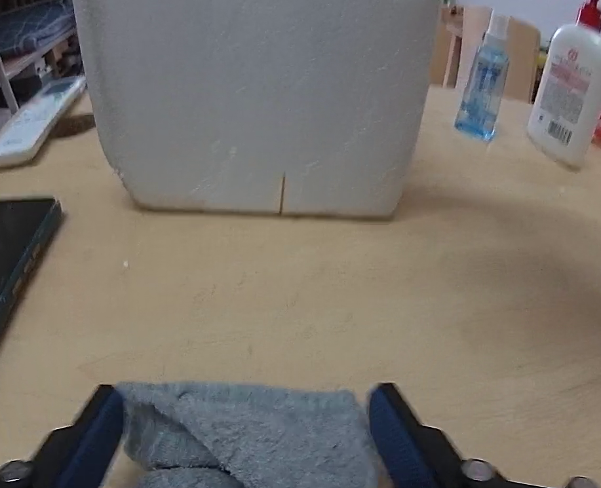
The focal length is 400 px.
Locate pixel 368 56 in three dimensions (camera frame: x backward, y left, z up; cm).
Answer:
(-17.2, -3.3, 8.7)

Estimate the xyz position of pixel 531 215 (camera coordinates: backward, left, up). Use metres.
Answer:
(-0.270, -0.176, 0.025)

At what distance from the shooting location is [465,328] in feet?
0.599

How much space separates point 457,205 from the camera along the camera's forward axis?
0.265m

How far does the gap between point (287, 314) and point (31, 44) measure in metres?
2.895

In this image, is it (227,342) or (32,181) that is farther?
(32,181)

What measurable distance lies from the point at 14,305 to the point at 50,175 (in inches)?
5.21

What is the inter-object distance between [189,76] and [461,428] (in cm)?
19.5

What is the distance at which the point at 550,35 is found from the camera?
1.275 meters

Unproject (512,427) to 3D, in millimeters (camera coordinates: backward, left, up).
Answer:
(-143, -94, -74)

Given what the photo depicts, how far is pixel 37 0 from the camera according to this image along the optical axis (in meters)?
2.443

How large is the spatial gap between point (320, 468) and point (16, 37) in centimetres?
314.1

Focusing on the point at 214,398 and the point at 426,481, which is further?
the point at 214,398

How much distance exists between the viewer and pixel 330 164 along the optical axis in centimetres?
21.1

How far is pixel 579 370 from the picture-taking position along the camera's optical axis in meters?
0.167

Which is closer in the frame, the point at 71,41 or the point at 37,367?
the point at 37,367

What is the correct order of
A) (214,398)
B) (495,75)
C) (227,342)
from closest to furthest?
(214,398) < (227,342) < (495,75)

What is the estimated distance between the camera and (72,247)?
201 millimetres

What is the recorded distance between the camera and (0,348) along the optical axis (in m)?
0.145

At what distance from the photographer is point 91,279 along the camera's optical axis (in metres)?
0.184

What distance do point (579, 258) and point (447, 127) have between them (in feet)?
0.619

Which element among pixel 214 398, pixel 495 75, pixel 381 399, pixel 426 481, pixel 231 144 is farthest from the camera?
pixel 495 75

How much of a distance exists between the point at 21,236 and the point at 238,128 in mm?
134
